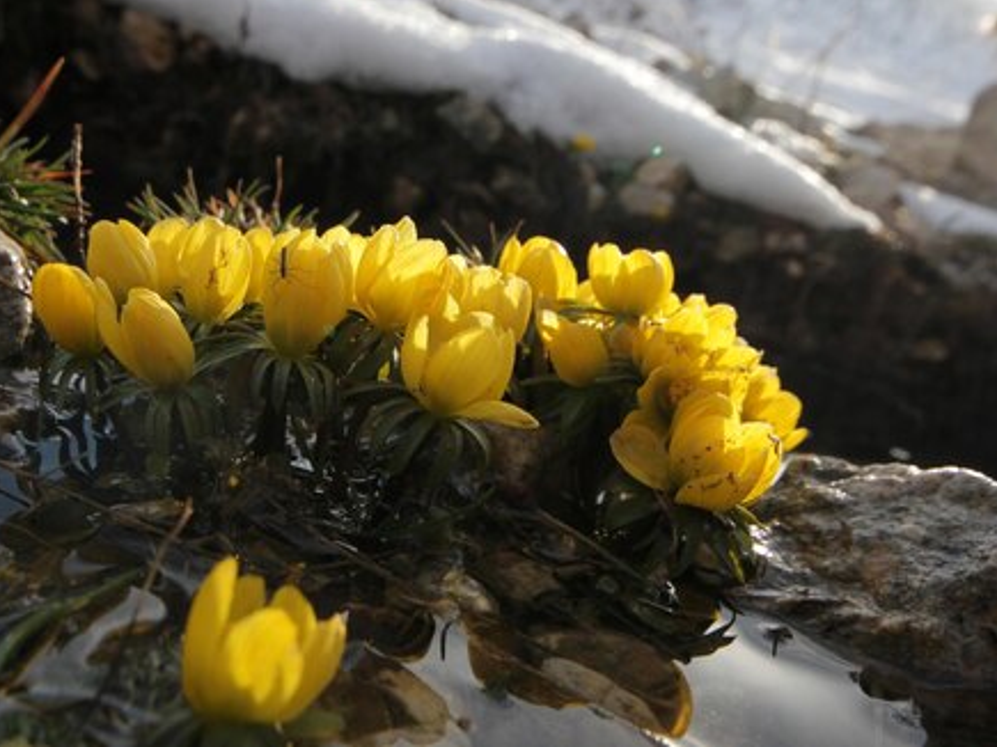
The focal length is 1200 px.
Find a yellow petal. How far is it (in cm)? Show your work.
Location: (207, 633)
Endpoints: (191, 704), (223, 560)
Size in pixels = √((223 - 191)² + (704 - 560)²) = 148 px
Real size ≈ 3.6 cm
Depth = focal length · real size / size in pixels = 1200 · 3.6 / 148 = 29.2 cm
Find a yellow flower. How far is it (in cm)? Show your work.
Location: (700, 452)
Endpoints: (613, 438), (780, 464)
Size in pixels = √((780 - 613)² + (464 - 438)²) = 169 px
Real size ≈ 6.2 cm
Depth = focal length · real size / size in pixels = 1200 · 6.2 / 169 = 44.0 cm
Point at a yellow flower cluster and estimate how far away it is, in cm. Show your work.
Location: (448, 333)
Endpoints: (42, 271), (798, 402)
Size in pixels = √((798 - 42)² + (402 - 271)²) = 767 px
Real size ≈ 28.3 cm
Depth = focal length · real size / size in pixels = 1200 · 28.3 / 767 = 44.3 cm
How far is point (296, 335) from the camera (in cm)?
41.9
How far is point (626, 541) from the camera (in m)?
0.49
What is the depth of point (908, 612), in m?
0.50
